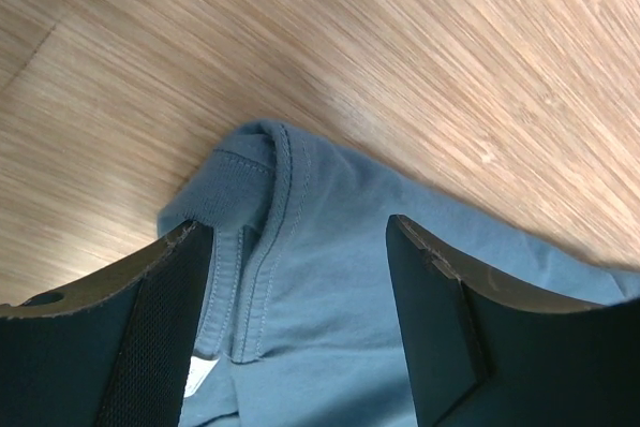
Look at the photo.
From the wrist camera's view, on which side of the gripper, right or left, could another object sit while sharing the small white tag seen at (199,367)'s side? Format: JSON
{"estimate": "left"}
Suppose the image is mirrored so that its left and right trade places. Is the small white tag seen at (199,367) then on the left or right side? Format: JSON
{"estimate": "right"}
